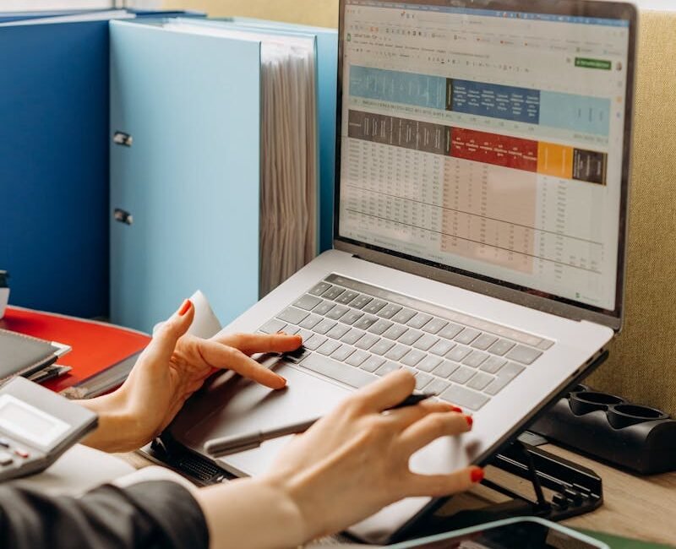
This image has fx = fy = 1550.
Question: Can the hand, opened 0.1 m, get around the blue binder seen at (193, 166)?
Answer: No

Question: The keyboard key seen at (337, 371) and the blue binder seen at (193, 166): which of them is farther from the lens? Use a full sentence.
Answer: Measured from the camera, the farther of the keyboard key seen at (337, 371) and the blue binder seen at (193, 166) is the blue binder.

